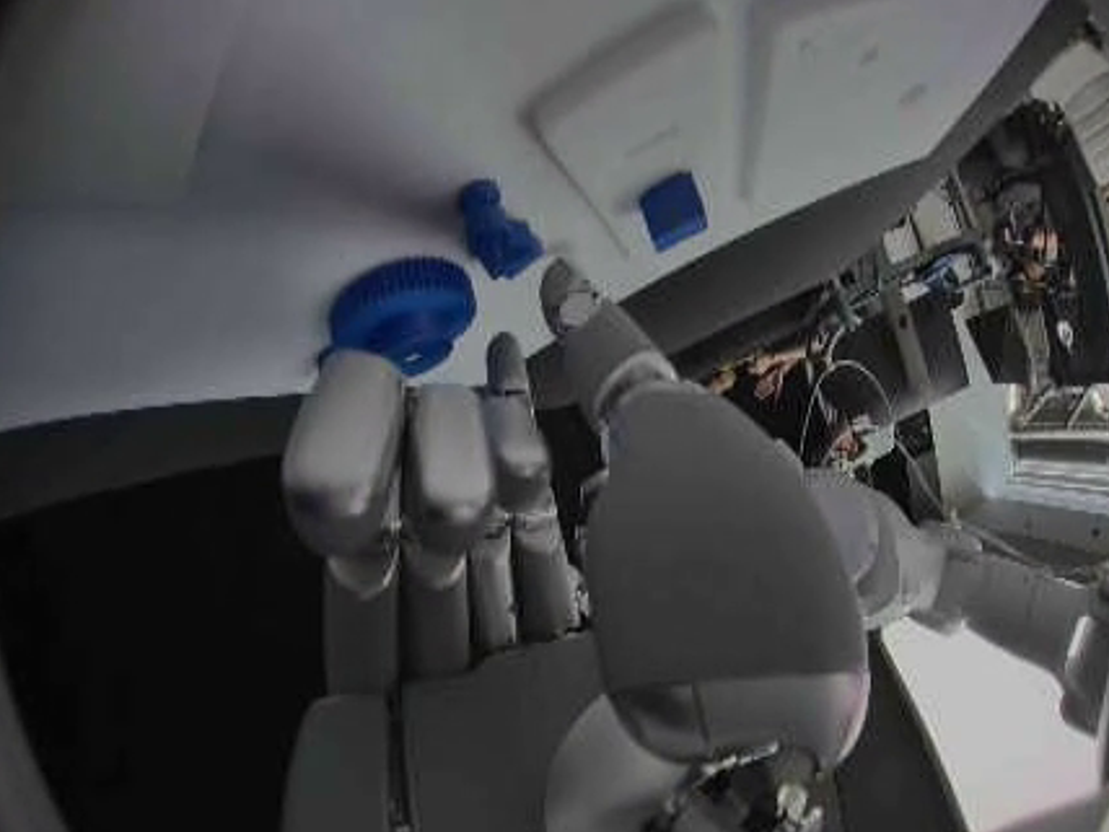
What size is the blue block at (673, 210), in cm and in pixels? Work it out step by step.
Real size: about 1.9 cm
Edges: (662, 180), (684, 238)
Apparent size = sqrt((684 - 662)^2 + (238 - 180)^2) = 62 px
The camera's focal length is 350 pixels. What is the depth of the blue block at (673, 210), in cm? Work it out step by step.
Depth = focal length * real size / apparent size = 350 * 1.9 / 62 = 10.7 cm
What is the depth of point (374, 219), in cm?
8.3
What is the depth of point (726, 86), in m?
0.08
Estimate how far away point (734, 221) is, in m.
0.18
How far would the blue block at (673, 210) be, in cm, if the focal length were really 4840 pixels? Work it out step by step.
Depth = focal length * real size / apparent size = 4840 * 1.9 / 62 = 148.3 cm
